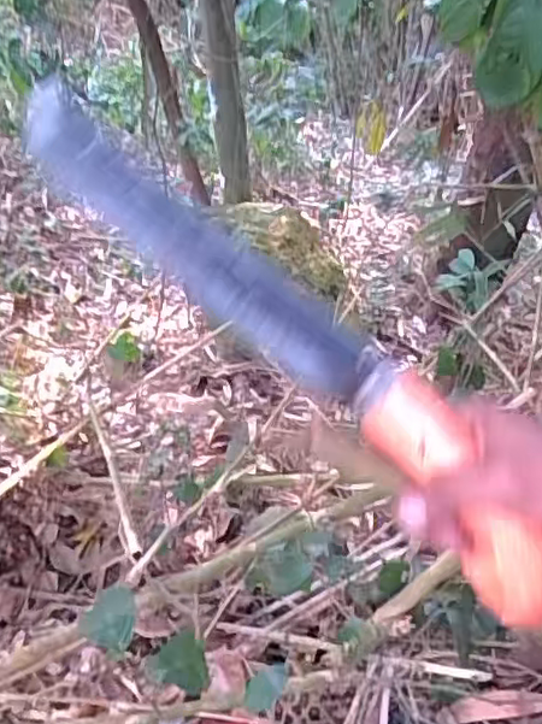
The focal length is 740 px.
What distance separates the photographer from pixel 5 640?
1439 mm

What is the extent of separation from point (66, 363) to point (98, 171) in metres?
2.135

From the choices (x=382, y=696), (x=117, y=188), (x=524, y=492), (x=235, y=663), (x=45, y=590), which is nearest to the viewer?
(x=524, y=492)

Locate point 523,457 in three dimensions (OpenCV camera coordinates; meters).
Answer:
(0.124, 0.046, 0.360)

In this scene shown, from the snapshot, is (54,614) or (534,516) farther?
(54,614)

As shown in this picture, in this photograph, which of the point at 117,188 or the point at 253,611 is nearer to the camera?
the point at 117,188

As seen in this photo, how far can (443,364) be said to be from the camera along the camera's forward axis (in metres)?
1.660

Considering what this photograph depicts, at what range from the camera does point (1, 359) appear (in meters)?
2.690

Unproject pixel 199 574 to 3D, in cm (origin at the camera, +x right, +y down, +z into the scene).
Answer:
(-10.8, 31.8, 113.6)

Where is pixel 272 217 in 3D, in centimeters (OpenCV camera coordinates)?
(0.5, -41.9, 210.5)

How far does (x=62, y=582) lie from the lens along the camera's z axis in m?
1.511

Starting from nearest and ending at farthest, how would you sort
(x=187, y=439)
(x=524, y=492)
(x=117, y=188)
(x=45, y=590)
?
(x=524, y=492) → (x=117, y=188) → (x=45, y=590) → (x=187, y=439)

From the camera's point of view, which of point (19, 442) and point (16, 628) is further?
point (19, 442)

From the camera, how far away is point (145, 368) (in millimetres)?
2248

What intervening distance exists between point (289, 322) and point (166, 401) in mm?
1717

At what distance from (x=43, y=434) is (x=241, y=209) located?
0.855m

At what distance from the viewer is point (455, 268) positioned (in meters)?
2.698

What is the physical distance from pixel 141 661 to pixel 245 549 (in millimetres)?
350

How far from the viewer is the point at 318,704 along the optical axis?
1.178 m

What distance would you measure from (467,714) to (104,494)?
0.815m

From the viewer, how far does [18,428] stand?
1635mm

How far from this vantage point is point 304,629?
1395mm

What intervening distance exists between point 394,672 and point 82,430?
1004 mm
